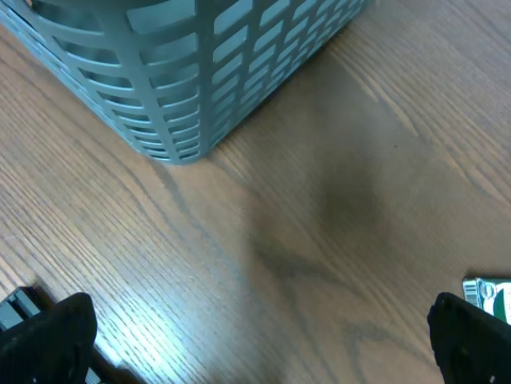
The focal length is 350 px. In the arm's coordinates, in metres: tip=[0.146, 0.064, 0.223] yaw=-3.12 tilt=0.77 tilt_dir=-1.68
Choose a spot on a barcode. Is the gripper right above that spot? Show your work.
Barcode: at (468, 284)
Where the gripper would land: (224, 306)
Gap right in the image ≈ 0.239 m
Gap up in the image ≈ 0.023 m
Image right, in the arm's axes = (cos(yaw), sin(yaw)) = (cos(-3.12), sin(-3.12)) = (-1.000, -0.022)
Image up, in the arm's axes = (-sin(yaw), cos(yaw)) = (0.022, -1.000)
Move = gap right × image right + gap up × image up = 0.239 × (-1.000, -0.022) + 0.023 × (0.022, -1.000) = (-0.238, -0.028) m
Target = tip + move = (0.146, 0.064) + (-0.238, -0.028) = (-0.092, 0.036) m
Length of the move = √((-0.238)² + (-0.028)²) = 0.240 m
Lined up (within 0.02 m)? 0.240 ≥ 0.02, so no
